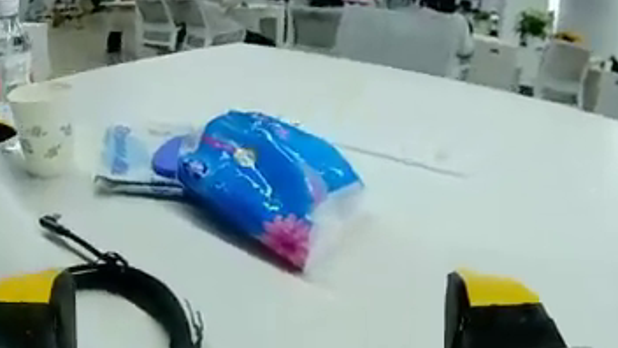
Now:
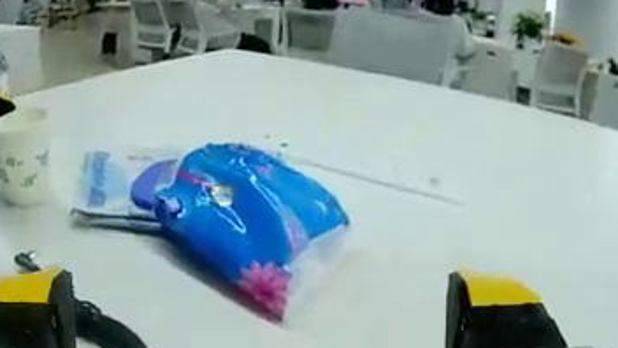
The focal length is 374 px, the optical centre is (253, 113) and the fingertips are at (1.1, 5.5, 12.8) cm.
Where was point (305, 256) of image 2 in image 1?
[324, 208]
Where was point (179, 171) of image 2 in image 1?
[203, 136]
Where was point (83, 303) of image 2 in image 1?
[109, 255]
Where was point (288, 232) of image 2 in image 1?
[310, 187]
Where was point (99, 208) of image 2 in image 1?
[122, 176]
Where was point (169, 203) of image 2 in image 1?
[193, 165]
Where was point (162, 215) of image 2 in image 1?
[185, 178]
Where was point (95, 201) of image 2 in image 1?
[118, 170]
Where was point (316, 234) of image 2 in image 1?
[335, 188]
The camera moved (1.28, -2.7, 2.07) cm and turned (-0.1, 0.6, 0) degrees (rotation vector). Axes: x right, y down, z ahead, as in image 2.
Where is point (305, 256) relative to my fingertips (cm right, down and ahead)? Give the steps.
Same point in image 1: (324, 208)
Lens distortion: too large to triangulate
Depth ≈ 22.2 cm
Right of the camera ≈ 3.3 cm
Down from the camera ≈ 9.0 cm
Offset = (right, down, depth) - fingertips = (3.3, 9.0, 22.2) - (1.1, 5.5, 12.8) = (2.2, 3.5, 9.4) cm
If I closed now, would that point be between the fingertips? no
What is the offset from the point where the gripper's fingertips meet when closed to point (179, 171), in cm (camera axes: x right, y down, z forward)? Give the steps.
Same point in image 1: (203, 136)
Lens distortion: small
With the camera's turn undone = (203, 136) rotated by (0.1, -0.6, 0) degrees = (199, 135)
Shift in y = 135 - 171 = -36 px
Pixels from centre = 135 - 113 = 22 px
Depth = (focal length · move down - pixels from centre · move ahead) / shift = (374 · (-2.7) - 22 · 2.07) / (-36) = (-1009.8 - 45.54) / (-36) = -1055.34 / (-36) = 29.3 cm
Right of the camera ≈ -5.9 cm
Down from the camera ≈ 4.7 cm
Offset = (right, down, depth) - fingertips = (-5.9, 4.7, 29.3) - (1.1, 5.5, 12.8) = (-7.0, -0.8, 16.5) cm
If I closed now, would that point be between the fingertips? no
